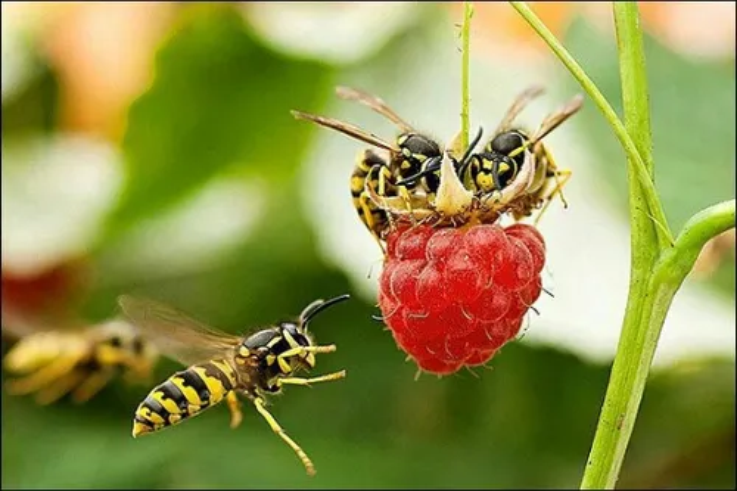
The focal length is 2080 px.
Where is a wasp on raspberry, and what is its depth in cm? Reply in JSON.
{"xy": [516, 162], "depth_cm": 19.7}
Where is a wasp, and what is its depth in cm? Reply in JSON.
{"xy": [224, 366], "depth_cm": 22.1}
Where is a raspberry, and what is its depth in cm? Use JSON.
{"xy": [459, 291], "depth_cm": 19.4}
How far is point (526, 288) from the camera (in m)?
0.193
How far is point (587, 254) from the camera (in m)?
0.296
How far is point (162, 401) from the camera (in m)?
0.216
